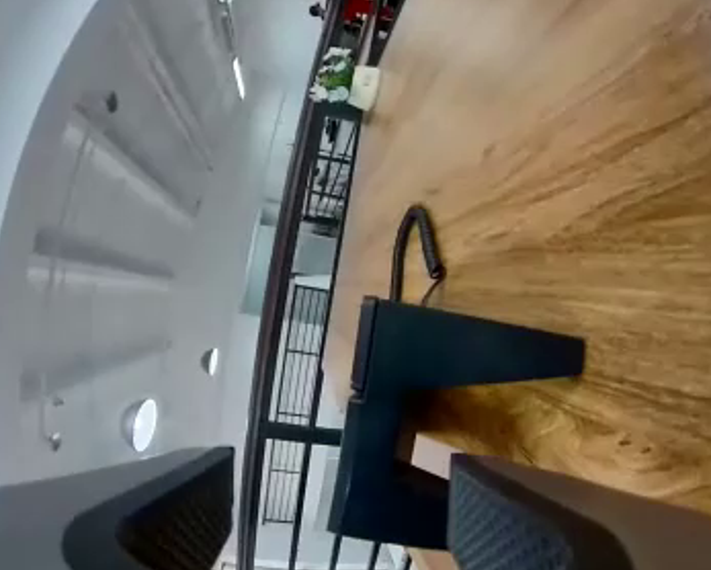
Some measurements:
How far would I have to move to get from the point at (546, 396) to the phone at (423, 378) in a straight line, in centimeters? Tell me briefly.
The point at (546, 396) and the phone at (423, 378) are 7.6 cm apart.
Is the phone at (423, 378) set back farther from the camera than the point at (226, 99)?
No
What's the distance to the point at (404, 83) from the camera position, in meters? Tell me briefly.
Relative to the camera, the point at (404, 83) sits at a depth of 0.576 m.
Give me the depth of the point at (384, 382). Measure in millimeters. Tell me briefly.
The camera sees the point at (384, 382) at a depth of 146 mm.
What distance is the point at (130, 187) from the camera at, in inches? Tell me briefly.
The depth of the point at (130, 187) is 146.0 in.
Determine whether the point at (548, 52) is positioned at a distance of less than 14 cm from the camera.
No
